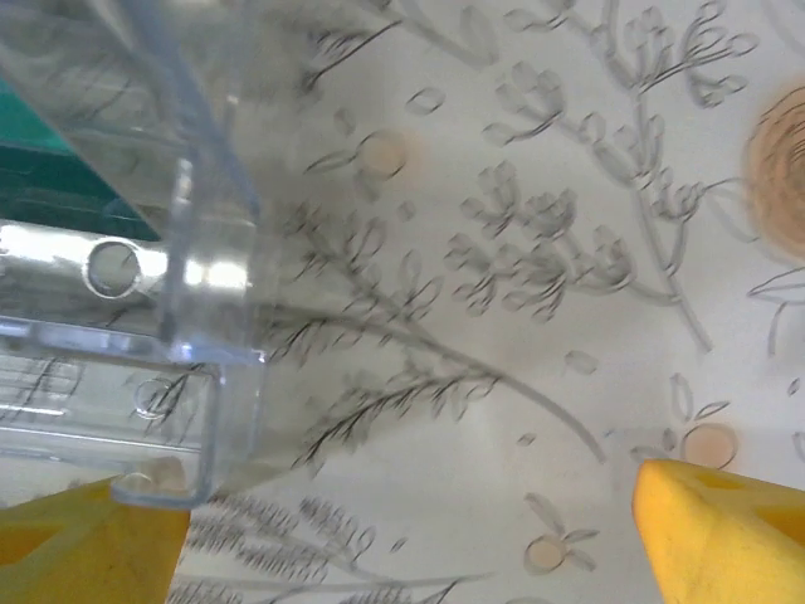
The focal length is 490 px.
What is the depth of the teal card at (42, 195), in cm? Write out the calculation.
Actual size ≈ 1.6 cm
Edges: (18, 220), (79, 158)
Size in the image = √((79 − 18)² + (220 − 158)²) = 87 px
Depth = focal length × actual size / size in the image = 490 × 1.6 / 87 = 9.0 cm
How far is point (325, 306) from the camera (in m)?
0.096
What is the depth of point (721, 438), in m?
0.107
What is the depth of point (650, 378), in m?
0.104
